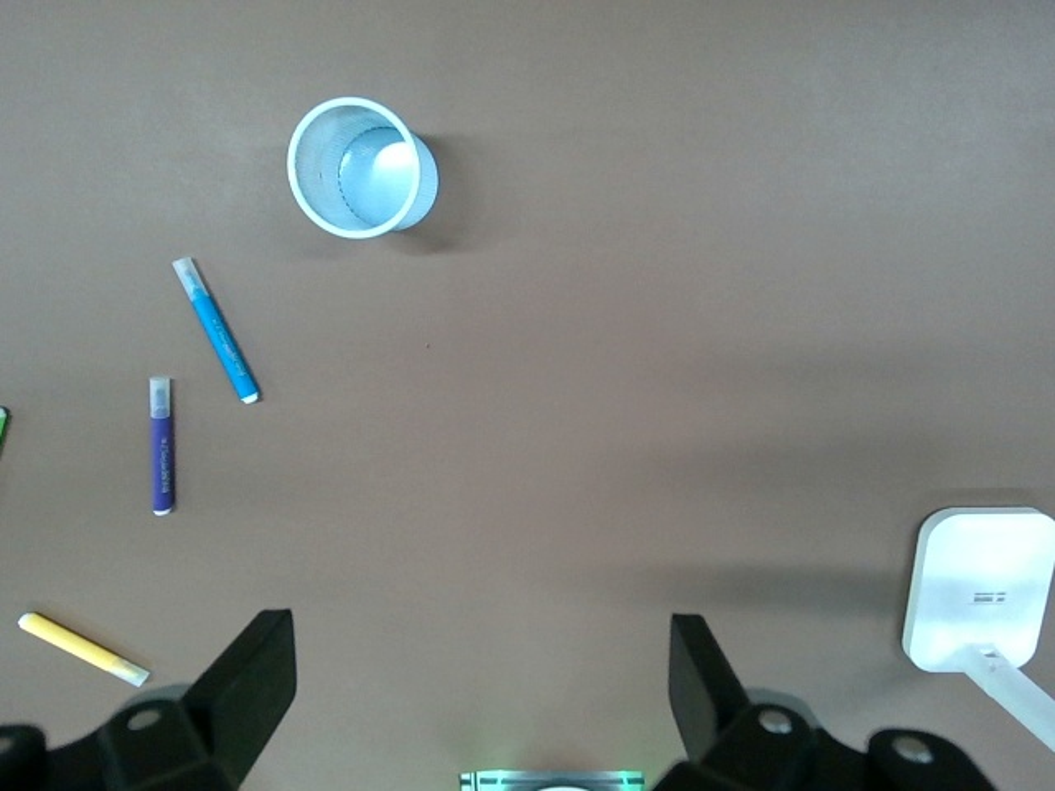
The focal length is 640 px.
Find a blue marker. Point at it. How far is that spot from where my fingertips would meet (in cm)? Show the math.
Where the fingertips would meet: pixel (489, 630), depth ~ 16.4 cm
Blue marker: pixel (221, 338), depth ~ 54.9 cm
Forward = object depth - fingertip depth = 54.9 - 16.4 = 38.5 cm
Right of the fingertips ~ -25.7 cm
Down from the fingertips ~ -11.1 cm
Straight-line distance = sqrt(forward**2 + right**2 + down**2) = sqrt(38.5**2 + (-25.7)**2 + (-11.1)**2) = 47.6 cm
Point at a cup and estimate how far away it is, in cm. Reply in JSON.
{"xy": [365, 180], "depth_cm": 51.5}
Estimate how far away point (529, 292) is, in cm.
54.0
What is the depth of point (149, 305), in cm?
55.2
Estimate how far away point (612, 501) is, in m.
0.589
